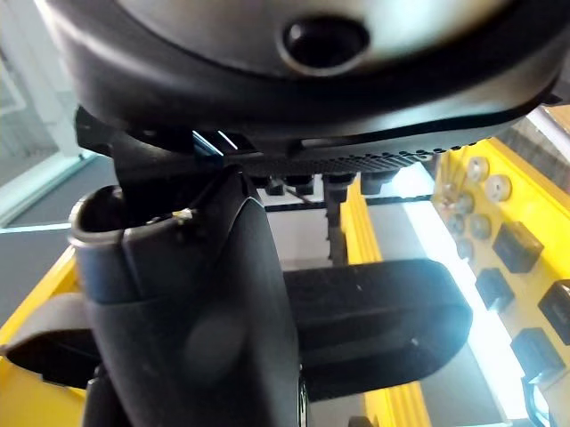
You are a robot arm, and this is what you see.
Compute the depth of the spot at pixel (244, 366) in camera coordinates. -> Around 7 cm.
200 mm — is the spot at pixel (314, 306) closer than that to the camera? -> Yes.
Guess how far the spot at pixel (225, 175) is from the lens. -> Around 8 cm.
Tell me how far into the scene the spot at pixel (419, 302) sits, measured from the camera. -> Around 10 cm.
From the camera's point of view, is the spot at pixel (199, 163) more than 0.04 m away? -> Yes.
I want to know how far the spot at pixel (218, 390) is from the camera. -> Around 7 cm.
